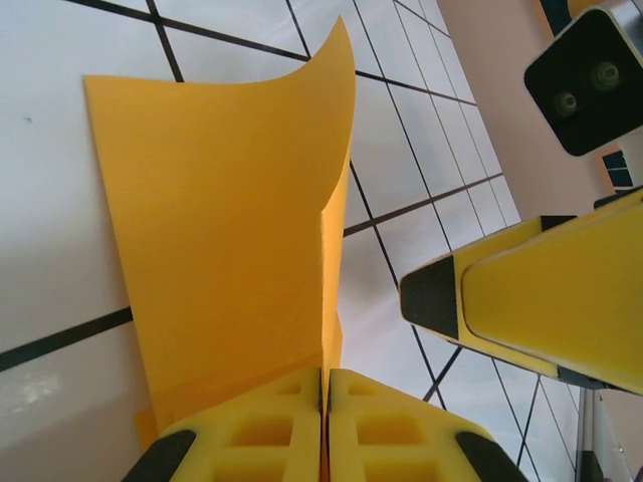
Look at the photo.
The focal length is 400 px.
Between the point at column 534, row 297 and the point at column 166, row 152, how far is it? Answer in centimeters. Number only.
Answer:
11.6
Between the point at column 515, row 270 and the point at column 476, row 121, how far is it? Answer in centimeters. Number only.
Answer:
48.9
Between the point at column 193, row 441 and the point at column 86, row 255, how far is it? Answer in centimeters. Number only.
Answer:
6.7
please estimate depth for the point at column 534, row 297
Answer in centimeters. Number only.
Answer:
7.9
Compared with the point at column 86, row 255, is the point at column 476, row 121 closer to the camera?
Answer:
no
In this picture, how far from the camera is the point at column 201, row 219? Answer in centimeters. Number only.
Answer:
13.3
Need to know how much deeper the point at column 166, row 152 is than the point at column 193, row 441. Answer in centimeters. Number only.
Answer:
7.1
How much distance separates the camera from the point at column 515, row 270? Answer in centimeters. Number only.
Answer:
8.1
